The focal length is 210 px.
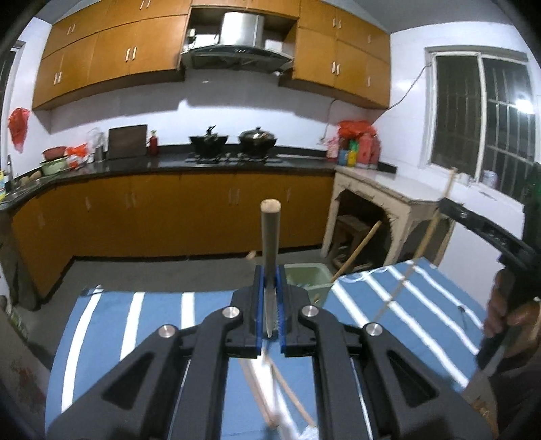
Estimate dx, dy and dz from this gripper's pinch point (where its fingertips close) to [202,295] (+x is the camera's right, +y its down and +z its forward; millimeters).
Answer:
(-166, 148, 339)

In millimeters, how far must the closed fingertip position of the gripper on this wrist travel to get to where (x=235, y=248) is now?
1559

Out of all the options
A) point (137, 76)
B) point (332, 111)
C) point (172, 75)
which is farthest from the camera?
point (332, 111)

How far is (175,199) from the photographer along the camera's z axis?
133.9cm

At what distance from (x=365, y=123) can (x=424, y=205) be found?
1.447 m

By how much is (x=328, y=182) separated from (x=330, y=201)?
0.587ft

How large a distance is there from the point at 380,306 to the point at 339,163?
1728 millimetres

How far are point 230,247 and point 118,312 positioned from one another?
1.284 meters

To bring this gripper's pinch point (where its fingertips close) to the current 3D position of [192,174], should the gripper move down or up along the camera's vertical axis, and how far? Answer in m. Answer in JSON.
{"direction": "up", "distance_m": 0.344}

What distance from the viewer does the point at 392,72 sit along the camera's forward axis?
151.4 centimetres

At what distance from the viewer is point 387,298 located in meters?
0.506

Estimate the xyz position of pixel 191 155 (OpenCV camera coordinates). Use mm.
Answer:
(-652, -541, 1588)

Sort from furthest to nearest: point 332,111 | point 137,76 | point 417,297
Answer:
1. point 332,111
2. point 137,76
3. point 417,297

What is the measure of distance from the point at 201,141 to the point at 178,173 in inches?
12.75

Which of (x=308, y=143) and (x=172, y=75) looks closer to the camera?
(x=172, y=75)

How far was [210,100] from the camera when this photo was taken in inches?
63.00

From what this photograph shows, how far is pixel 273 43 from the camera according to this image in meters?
1.483

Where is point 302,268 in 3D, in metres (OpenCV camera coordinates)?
(0.063, 0.091, 0.388)

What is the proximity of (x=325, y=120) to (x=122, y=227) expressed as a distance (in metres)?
2.146

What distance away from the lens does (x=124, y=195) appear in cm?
120.1

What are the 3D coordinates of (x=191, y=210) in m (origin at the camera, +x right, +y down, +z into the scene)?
(-0.557, -0.075, 1.408)

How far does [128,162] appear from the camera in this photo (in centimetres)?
135.0

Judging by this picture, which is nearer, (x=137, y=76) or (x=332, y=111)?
(x=137, y=76)

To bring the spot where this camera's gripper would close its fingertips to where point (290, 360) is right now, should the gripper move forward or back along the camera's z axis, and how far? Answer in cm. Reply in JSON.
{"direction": "forward", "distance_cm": 20.4}

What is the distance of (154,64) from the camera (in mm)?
1031

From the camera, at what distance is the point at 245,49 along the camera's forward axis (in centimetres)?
112.2

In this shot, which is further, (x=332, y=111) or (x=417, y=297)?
(x=332, y=111)
